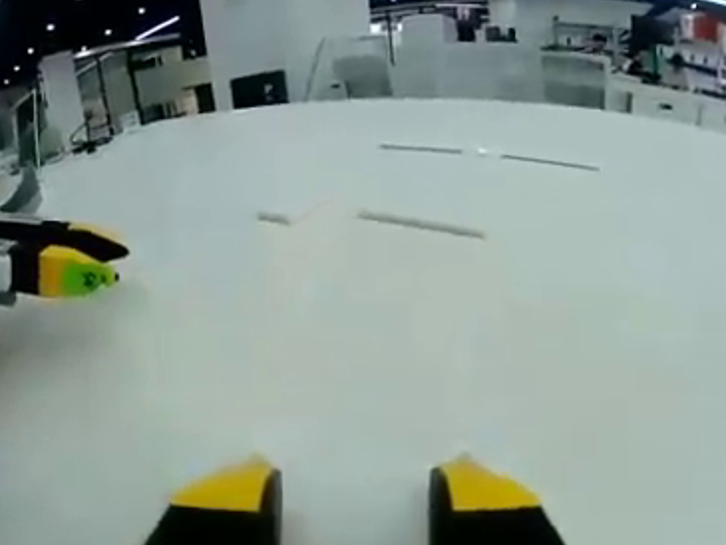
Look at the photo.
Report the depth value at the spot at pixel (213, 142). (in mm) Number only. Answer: 811
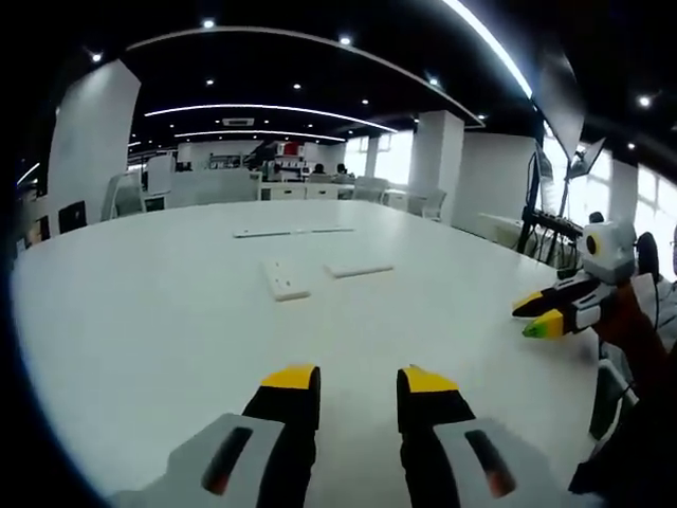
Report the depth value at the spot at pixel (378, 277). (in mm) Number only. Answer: 316
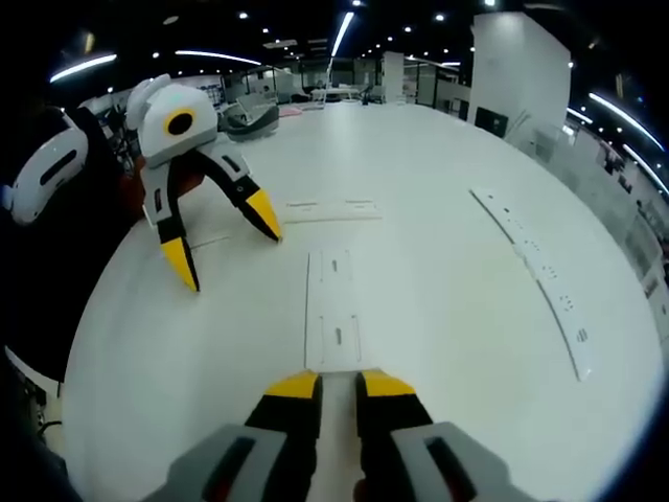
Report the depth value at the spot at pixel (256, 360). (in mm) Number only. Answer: 131
